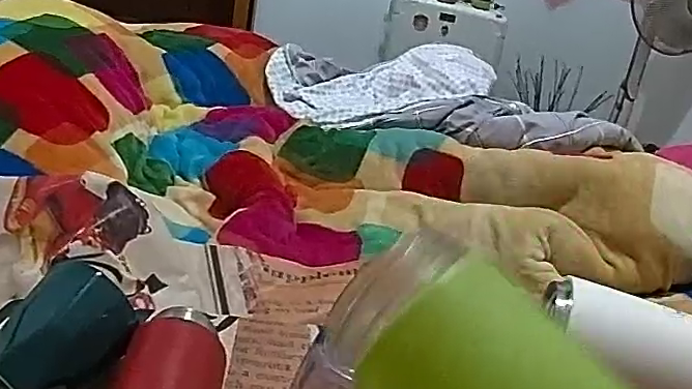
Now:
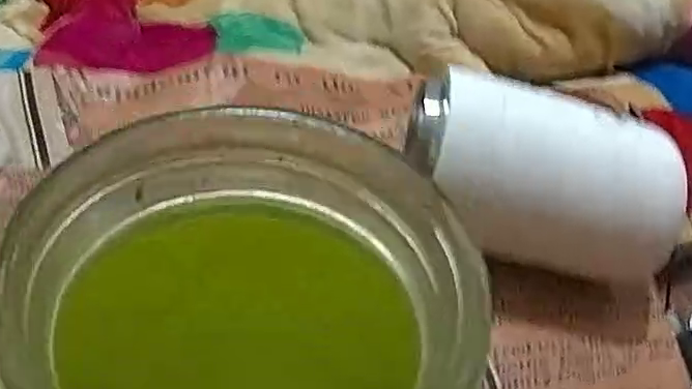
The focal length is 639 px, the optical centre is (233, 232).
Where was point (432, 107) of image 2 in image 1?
[559, 300]
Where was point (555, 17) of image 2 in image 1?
[626, 246]
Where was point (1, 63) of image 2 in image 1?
[184, 236]
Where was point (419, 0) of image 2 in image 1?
[522, 229]
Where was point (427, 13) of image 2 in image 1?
[528, 240]
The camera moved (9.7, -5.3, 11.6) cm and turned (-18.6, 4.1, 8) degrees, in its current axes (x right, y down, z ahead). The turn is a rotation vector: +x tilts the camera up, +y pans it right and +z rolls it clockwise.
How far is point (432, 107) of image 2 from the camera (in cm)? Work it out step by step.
Same point in image 1: (559, 300)
Lens distortion: too large to triangulate
Depth ≈ 27.1 cm
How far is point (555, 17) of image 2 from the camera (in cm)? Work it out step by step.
Same point in image 1: (626, 246)
Lens distortion: too large to triangulate
Depth ≈ 57.1 cm
